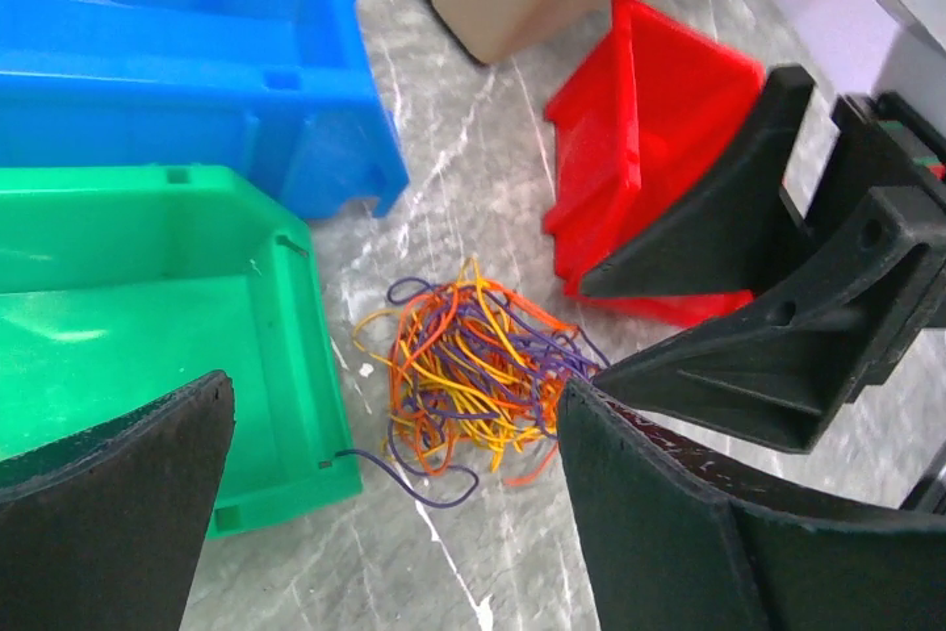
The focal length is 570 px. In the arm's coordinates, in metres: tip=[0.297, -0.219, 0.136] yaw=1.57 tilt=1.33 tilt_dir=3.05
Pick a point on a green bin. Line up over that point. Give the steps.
Green bin: pixel (72, 285)
Going straight down, the gripper lands at: (325, 441)
Offset right in the image ≈ -0.105 m
Offset up in the image ≈ 0.061 m
Image right, in the arm's axes = (cos(yaw), sin(yaw)) = (cos(1.57), sin(1.57)) = (0.001, 1.000)
Image up, in the arm's axes = (-sin(yaw), cos(yaw)) = (-1.000, 0.001)
Move = offset right * image right + offset up * image up = -0.105 * (0.001, 1.000) + 0.061 * (-1.000, 0.001) = (-0.061, -0.105) m
Target = tip + move = (0.297, -0.219) + (-0.061, -0.105) = (0.236, -0.324) m
Distance to move = sqrt((-0.061)^2 + (-0.105)^2) = 0.121 m
Already lined up (within 0.02 m)? 0.121 >= 0.02, so no
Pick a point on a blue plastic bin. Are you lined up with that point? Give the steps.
Blue plastic bin: pixel (11, 82)
Going straight down, the gripper lands at: (325, 441)
Offset right in the image ≈ -0.109 m
Offset up in the image ≈ 0.072 m
Image right, in the arm's axes = (cos(yaw), sin(yaw)) = (cos(1.57), sin(1.57)) = (0.001, 1.000)
Image up, in the arm's axes = (-sin(yaw), cos(yaw)) = (-1.000, 0.001)
Move = offset right * image right + offset up * image up = -0.109 * (0.001, 1.000) + 0.072 * (-1.000, 0.001) = (-0.072, -0.109) m
Target = tip + move = (0.297, -0.219) + (-0.072, -0.109) = (0.225, -0.328) m
Distance to move = sqrt((-0.072)^2 + (-0.109)^2) = 0.131 m
Lined up (within 0.02 m)? 0.131 >= 0.02, so no
